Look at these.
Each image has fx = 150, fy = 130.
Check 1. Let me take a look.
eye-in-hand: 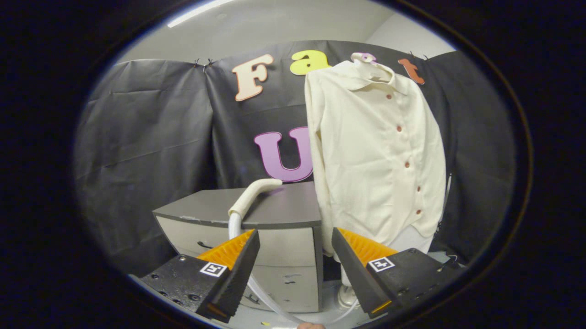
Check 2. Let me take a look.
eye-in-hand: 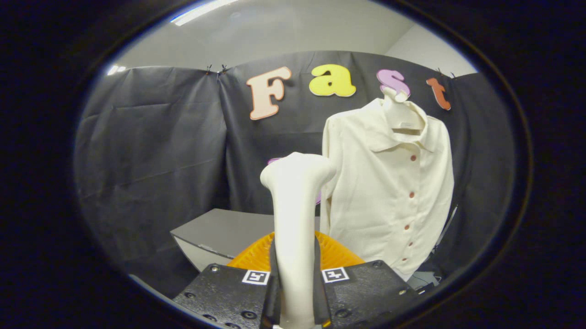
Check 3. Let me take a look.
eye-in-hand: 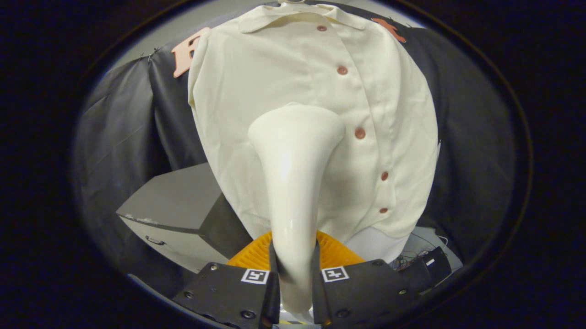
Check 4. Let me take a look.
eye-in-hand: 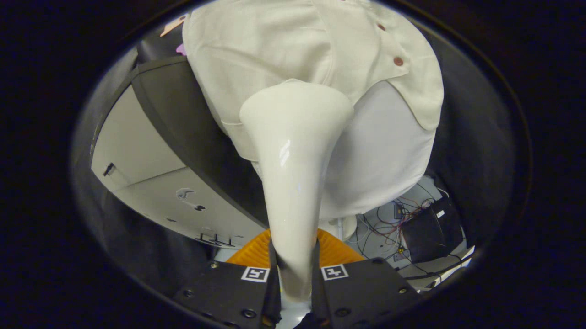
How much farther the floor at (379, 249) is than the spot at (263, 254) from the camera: 64.9 centimeters.
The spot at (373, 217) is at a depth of 89.0 centimeters.
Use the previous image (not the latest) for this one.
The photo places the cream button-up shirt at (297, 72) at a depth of 14.8 centimeters.
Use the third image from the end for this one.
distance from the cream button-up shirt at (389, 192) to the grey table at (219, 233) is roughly 53.5 centimeters
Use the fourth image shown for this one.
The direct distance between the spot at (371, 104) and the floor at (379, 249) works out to 101.7 centimeters.
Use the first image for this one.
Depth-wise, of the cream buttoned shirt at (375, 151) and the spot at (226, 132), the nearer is the cream buttoned shirt at (375, 151).
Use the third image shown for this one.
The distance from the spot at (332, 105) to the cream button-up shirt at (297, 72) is 6.5 centimeters.
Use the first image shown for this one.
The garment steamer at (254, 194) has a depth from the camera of 37.4 centimeters.
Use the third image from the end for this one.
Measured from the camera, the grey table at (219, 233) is 43.3 centimeters away.
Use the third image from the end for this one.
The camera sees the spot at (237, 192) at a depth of 76.5 centimeters.
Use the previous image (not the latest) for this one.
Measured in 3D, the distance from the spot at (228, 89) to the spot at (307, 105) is 10.7 centimeters.
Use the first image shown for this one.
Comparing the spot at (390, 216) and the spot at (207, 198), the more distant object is the spot at (207, 198).
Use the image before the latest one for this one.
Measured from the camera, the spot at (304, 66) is 14.3 centimeters away.
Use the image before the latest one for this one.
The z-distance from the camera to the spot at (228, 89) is 15.4 centimeters.
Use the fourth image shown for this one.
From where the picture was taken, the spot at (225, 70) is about 10.3 centimeters away.
